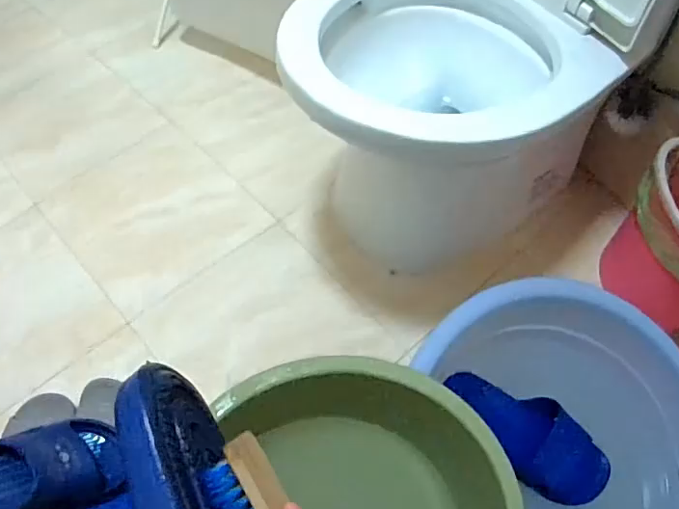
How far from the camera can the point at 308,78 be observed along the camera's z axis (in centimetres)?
60.6

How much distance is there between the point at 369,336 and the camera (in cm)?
89.1

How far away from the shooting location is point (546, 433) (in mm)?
715

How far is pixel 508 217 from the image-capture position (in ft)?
3.479

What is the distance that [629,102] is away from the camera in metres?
0.928

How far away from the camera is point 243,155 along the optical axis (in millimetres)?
1028

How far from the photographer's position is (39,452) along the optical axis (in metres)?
0.542

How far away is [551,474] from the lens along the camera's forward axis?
67.8 cm

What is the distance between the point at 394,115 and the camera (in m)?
0.588
